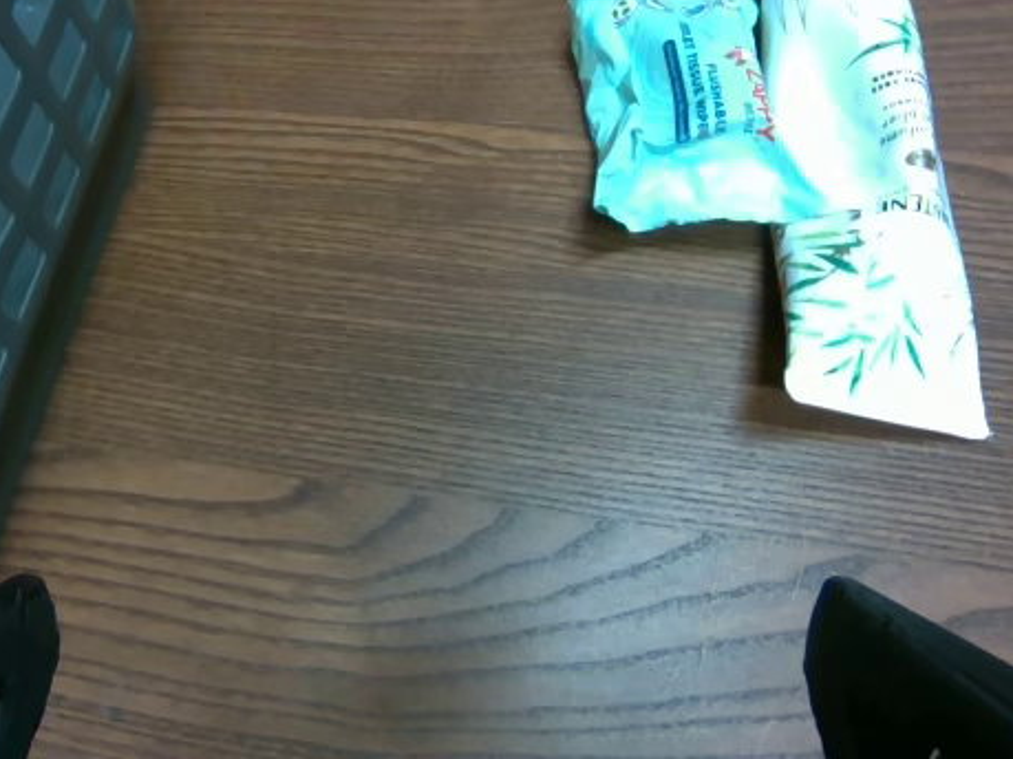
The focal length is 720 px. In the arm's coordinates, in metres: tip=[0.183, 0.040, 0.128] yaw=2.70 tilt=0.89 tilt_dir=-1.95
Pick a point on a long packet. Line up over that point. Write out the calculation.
Long packet: at (881, 365)
Where the gripper would land: (452, 660)
Gap right in the picture: about 0.138 m
Gap up in the picture: about 0.085 m
Picture right, in the arm's axes = (cos(yaw), sin(yaw)) = (cos(2.70), sin(2.70)) = (-0.904, 0.427)
Picture up, in the arm's axes = (-sin(yaw), cos(yaw)) = (-0.427, -0.904)
Move = gap right * picture right + gap up * picture up = 0.138 * (-0.904, 0.427) + 0.085 * (-0.427, -0.904) = (-0.161, -0.018) m
Goal = tip + move = (0.183, 0.040) + (-0.161, -0.018) = (0.022, 0.022) m
Length of the move = sqrt((-0.161)^2 + (-0.018)^2) = 0.162 m
Lined up already (within 0.02 m)? 0.162 >= 0.02, so no
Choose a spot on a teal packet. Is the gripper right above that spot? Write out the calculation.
Teal packet: at (694, 164)
Where the gripper would land: (452, 660)
Gap right in the picture: about 0.088 m
Gap up in the picture: about 0.160 m
Picture right, in the arm's axes = (cos(yaw), sin(yaw)) = (cos(2.70), sin(2.70)) = (-0.904, 0.427)
Picture up, in the arm's axes = (-sin(yaw), cos(yaw)) = (-0.427, -0.904)
Move = gap right * picture right + gap up * picture up = 0.088 * (-0.904, 0.427) + 0.160 * (-0.427, -0.904) = (-0.148, -0.107) m
Goal = tip + move = (0.183, 0.040) + (-0.148, -0.107) = (0.035, -0.067) m
Length of the move = sqrt((-0.148)^2 + (-0.107)^2) = 0.183 m
Lined up (within 0.02 m)? 0.183 >= 0.02, so no
